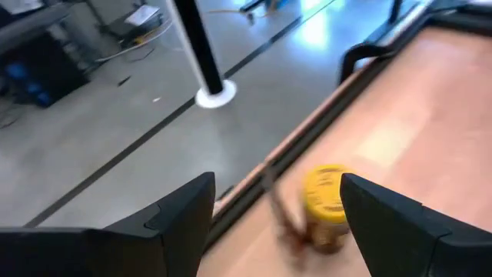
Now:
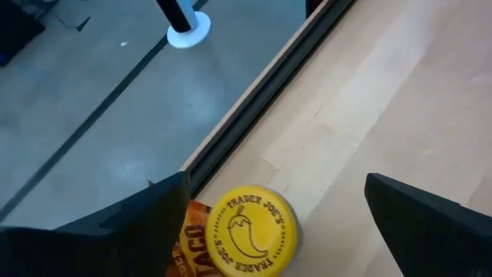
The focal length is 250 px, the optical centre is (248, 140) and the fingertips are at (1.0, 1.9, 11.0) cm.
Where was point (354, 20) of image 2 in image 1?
[374, 90]
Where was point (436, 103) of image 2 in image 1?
[444, 150]
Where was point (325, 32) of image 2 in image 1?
[350, 99]
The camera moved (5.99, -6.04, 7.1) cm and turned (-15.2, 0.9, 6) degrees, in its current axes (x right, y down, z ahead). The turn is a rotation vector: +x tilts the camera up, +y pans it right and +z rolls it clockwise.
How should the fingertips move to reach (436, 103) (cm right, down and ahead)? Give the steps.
Same point in image 1: (444, 150)
Lens distortion: small
With the camera's turn undone = (444, 150) rotated by (15.2, -0.9, -6) degrees = (441, 62)
Shift in y = 62 − 103 = -41 px
Pixels from centre = 62 − 140 = -78 px
Depth = (focal length × move down − pixels from centre × move ahead) ÷ shift = (250 × (-6.04) − (-78) × 7.1) ÷ (-41) = (-1510 − (-553.8)) ÷ (-41) = -956.2 ÷ (-41) = 23.3 cm
Right of the camera ≈ 17.8 cm
Down from the camera ≈ -3.5 cm
From the fingertips = (right, down, depth) − fingertips = (17.8, -3.5, 23.3) − (1.0, 1.9, 11.0) = (16.8, -5.4, 12.3) cm
Between the fingers? no
